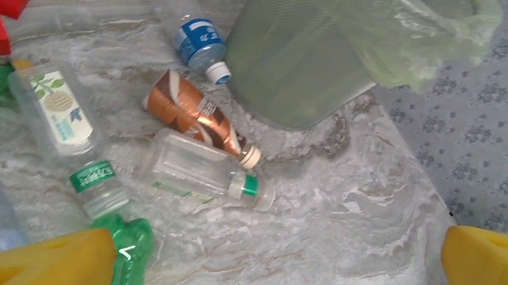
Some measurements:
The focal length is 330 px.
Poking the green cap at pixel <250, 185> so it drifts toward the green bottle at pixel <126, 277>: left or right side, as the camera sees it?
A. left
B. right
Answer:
B
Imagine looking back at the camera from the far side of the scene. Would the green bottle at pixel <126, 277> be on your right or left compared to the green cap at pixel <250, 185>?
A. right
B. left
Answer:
A
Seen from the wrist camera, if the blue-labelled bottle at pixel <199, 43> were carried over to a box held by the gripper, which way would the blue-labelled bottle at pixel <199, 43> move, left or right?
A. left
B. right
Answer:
B
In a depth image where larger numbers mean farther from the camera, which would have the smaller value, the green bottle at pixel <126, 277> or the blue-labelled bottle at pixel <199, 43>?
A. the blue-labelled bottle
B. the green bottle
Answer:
B
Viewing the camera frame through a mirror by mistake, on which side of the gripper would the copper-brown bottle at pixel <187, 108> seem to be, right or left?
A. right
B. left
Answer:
A
